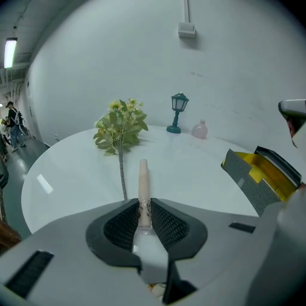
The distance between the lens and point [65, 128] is 0.823 metres.
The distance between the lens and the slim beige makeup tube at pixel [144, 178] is 0.134 metres.
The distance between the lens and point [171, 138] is 0.369 metres.
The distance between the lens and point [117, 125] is 0.226 metres.
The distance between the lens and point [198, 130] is 0.419 metres.
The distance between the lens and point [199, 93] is 0.413 metres.
